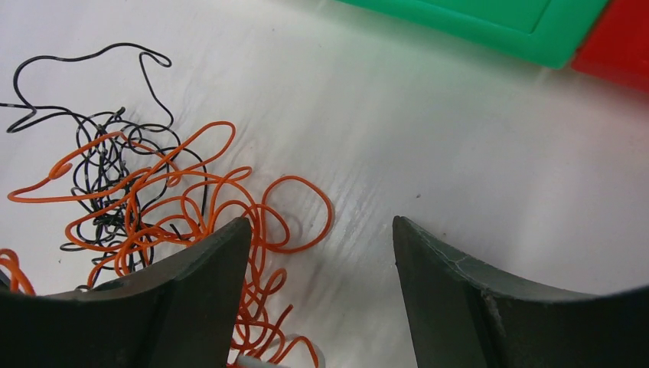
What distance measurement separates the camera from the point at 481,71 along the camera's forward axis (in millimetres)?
157

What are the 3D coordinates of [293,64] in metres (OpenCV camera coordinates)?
(-0.017, -0.069, 0.190)

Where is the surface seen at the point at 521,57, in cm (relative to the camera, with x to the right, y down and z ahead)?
(7.8, -5.0, 12.9)

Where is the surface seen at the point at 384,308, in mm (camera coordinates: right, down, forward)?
(28, 56, 150)

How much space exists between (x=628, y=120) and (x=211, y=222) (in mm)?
201

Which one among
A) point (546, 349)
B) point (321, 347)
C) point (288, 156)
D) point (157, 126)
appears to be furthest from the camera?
point (157, 126)

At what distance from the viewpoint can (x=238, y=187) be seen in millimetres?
184

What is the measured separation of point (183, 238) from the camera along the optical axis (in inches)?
7.43

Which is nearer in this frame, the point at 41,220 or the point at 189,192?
the point at 189,192

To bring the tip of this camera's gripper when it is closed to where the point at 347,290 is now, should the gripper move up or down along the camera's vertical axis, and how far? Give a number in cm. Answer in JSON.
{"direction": "down", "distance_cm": 3.3}

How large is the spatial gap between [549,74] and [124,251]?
233 mm

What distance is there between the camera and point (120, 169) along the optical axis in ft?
0.699

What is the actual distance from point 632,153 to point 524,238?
0.176ft

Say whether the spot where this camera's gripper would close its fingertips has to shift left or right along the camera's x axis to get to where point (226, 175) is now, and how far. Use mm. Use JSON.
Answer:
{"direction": "left", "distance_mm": 53}

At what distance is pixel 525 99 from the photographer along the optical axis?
149 millimetres

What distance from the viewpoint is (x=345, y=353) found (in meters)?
0.152

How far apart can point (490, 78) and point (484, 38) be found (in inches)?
1.12

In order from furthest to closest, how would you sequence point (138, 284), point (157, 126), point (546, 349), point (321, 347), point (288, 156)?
point (157, 126) → point (288, 156) → point (321, 347) → point (138, 284) → point (546, 349)

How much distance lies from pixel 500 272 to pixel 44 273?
27.2cm

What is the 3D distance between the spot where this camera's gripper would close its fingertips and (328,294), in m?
0.037

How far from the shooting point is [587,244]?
13.2 centimetres

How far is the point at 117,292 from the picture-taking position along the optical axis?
0.217 feet

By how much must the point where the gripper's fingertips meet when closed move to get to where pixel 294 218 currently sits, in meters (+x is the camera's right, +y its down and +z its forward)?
(-0.013, 0.000, 0.023)

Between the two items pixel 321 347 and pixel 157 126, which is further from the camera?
pixel 157 126

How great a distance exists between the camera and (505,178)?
0.145 m

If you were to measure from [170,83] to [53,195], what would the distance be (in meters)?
0.117

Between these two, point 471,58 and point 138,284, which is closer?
point 138,284
